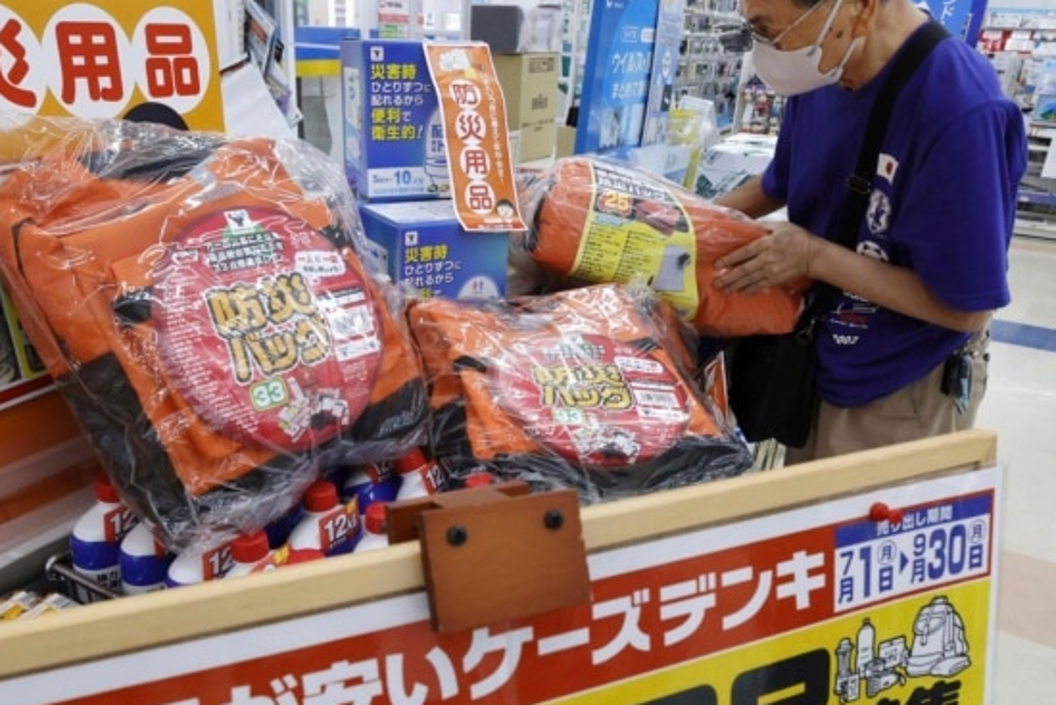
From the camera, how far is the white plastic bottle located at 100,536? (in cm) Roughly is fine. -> Depth: 110 cm.
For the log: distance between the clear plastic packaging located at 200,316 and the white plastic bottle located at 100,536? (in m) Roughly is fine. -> 0.23 m or so.
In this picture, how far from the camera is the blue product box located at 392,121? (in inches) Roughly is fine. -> Somewhere near 59 in.
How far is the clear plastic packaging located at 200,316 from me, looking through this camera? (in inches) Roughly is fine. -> It's about 41 in away.
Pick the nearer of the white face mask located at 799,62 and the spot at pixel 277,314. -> The spot at pixel 277,314 sits closer.
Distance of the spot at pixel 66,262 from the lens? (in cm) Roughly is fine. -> Maybe 102 cm.
